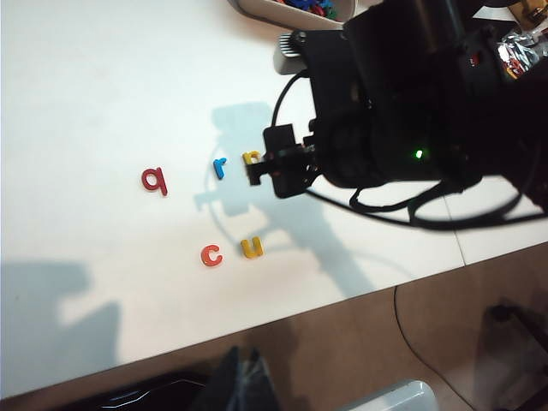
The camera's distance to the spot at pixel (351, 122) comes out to 280 mm.
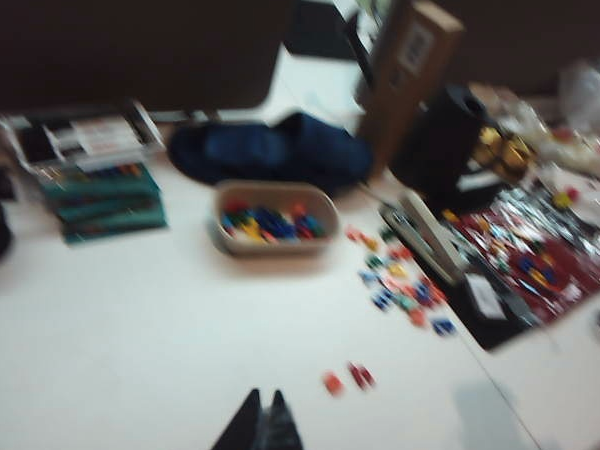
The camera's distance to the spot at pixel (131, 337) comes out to 531 mm.
